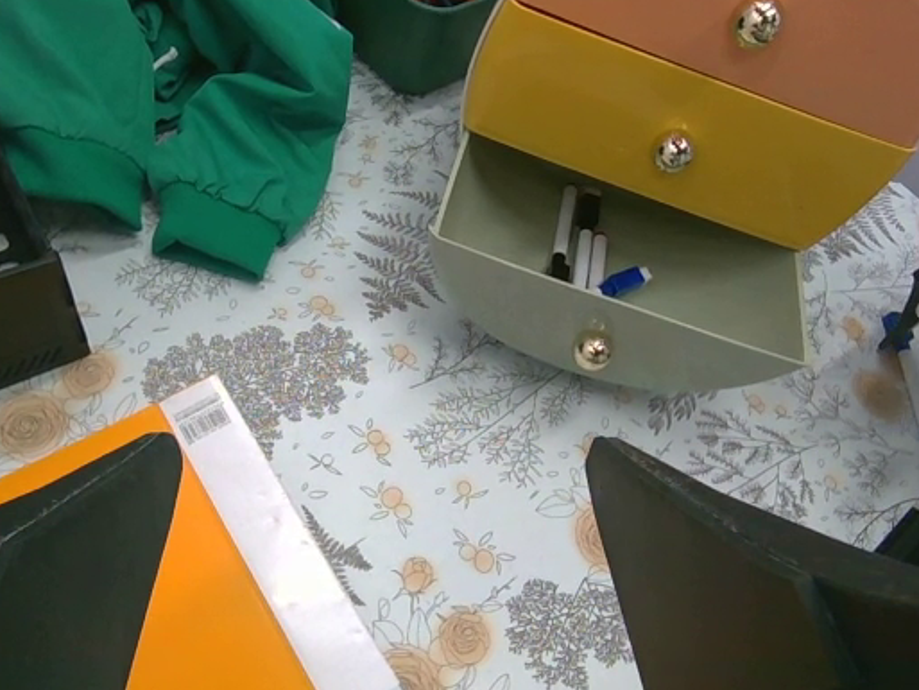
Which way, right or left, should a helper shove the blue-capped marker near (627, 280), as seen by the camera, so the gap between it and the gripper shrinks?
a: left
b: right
a
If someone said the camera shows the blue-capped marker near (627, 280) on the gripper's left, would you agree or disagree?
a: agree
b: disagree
b
